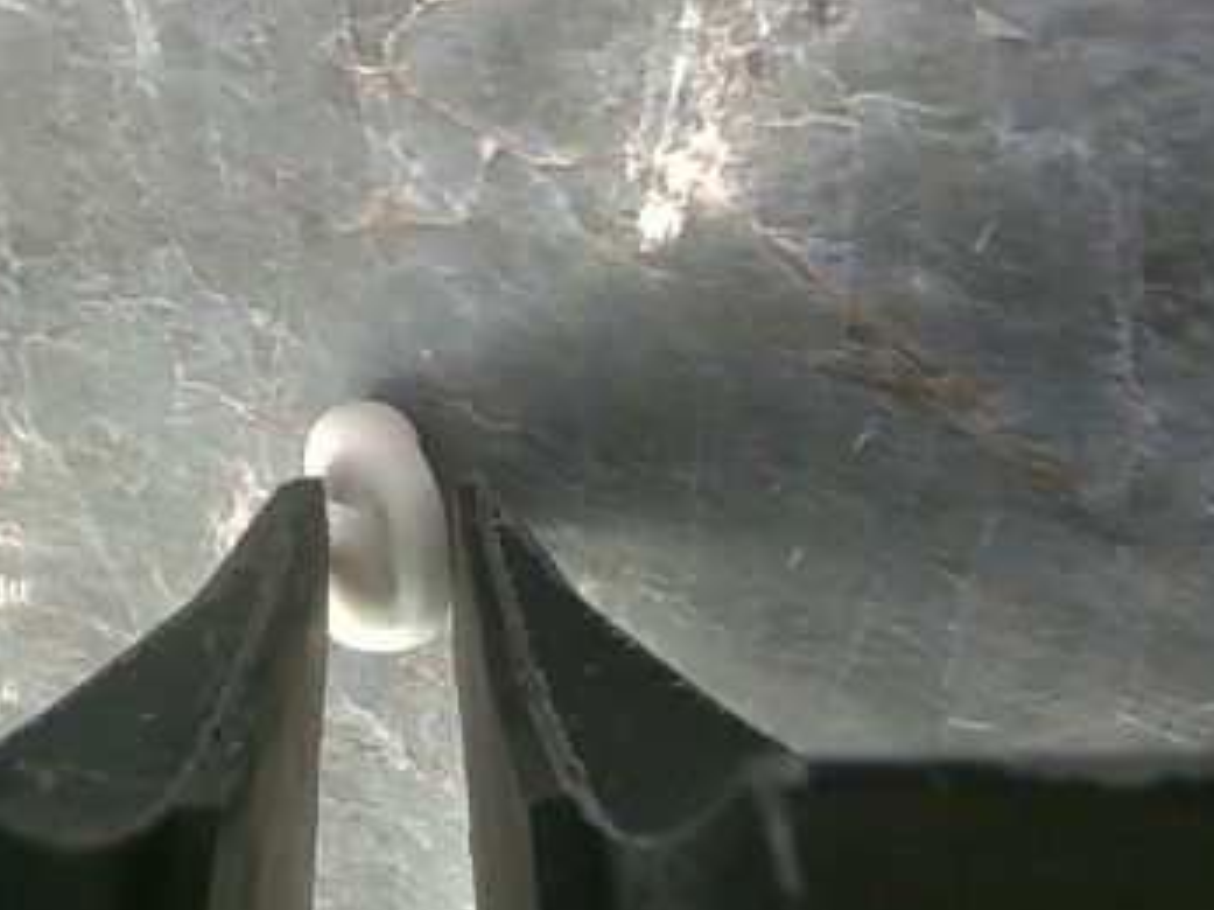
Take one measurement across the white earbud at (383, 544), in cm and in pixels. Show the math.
Actual size ~ 2.9 cm
Opposite edges: (360, 399), (400, 648)
Size in pixels = sqrt((400 - 360)**2 + (648 - 399)**2) = 252 px
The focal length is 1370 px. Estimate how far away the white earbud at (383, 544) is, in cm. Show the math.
Depth = focal length * actual size / size in pixels = 1370 * 2.9 / 252 = 15.8 cm
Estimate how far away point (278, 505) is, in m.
0.136
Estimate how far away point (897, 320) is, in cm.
12.0
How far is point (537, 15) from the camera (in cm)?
12.9
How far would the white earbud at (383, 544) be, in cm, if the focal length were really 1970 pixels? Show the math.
Depth = focal length * actual size / size in pixels = 1970 * 2.9 / 252 = 22.7 cm
